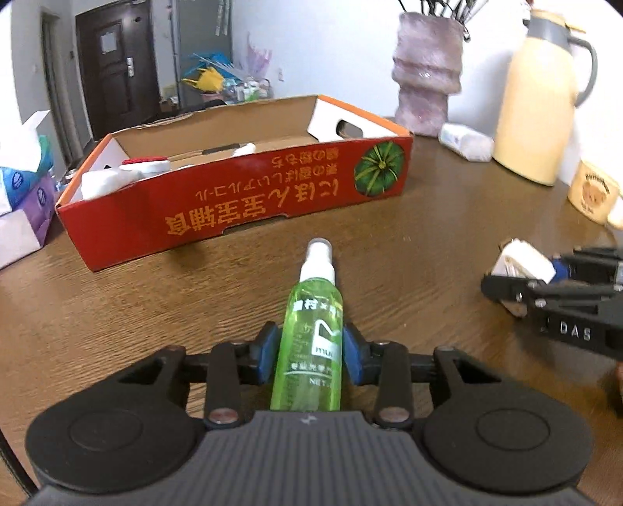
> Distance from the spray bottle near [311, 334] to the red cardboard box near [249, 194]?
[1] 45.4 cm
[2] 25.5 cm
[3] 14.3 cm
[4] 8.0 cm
3
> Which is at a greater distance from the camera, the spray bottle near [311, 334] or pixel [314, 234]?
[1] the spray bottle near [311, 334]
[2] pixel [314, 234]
2
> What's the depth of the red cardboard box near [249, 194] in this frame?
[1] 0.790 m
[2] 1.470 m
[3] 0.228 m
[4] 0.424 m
3
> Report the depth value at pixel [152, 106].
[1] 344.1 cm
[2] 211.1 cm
1
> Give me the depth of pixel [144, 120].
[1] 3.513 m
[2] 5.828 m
1
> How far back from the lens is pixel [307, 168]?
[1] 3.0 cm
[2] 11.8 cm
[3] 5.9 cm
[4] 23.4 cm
4
